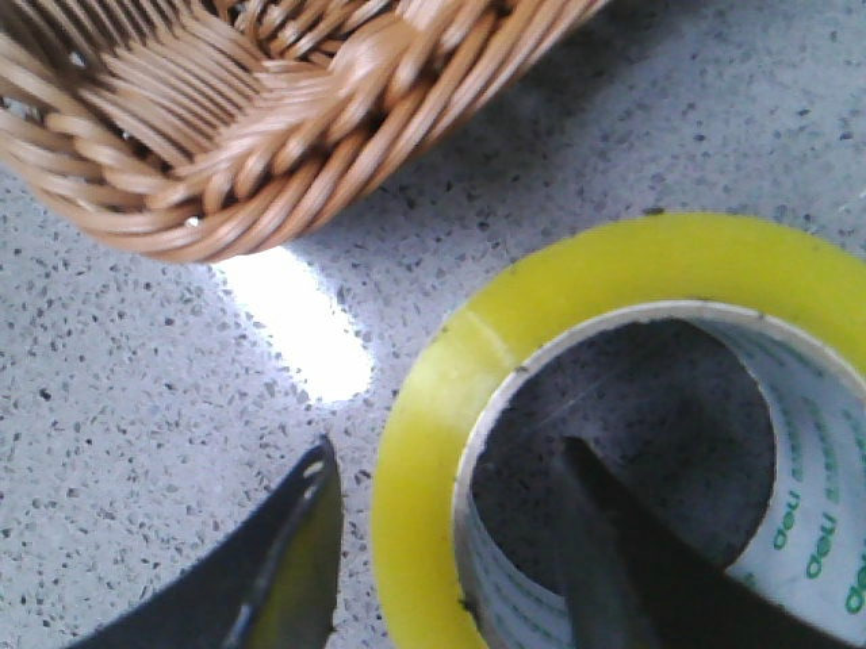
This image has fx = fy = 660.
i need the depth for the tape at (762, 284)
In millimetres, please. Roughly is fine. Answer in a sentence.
I'd say 106 mm.
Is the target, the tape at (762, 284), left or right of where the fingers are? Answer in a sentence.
It's right for the tape at (762, 284).
